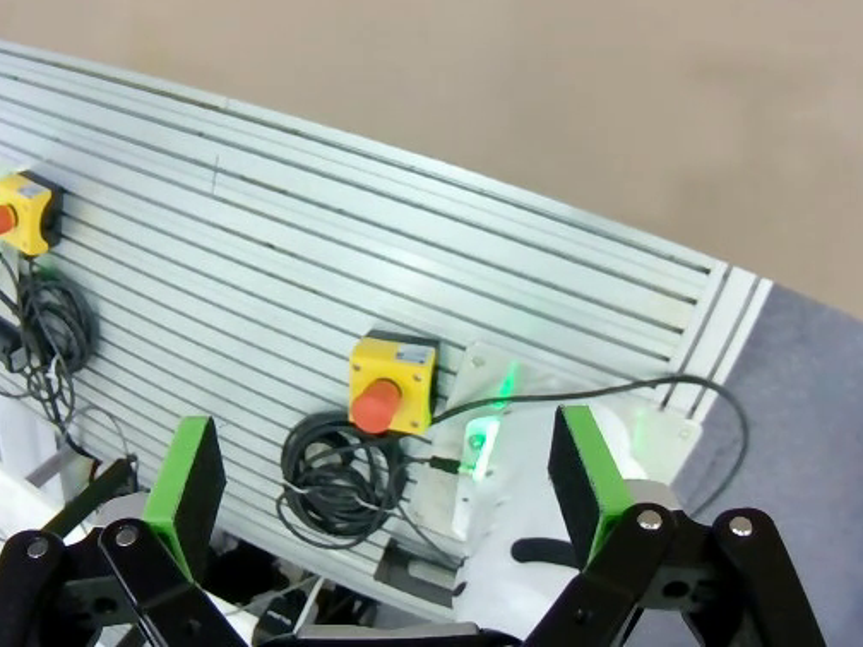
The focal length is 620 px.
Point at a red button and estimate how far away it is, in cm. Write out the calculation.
Pixel: (374, 408)
Edges: (363, 430), (387, 381)
Apparent size = sqrt((387 - 363)**2 + (430 - 381)**2) = 55 px
Real size ~ 4.9 cm
Distance = focal length * real size / apparent size = 620 * 4.9 / 55 = 55.2 cm
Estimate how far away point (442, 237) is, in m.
0.56
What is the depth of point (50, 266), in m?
0.74
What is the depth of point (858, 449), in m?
1.17
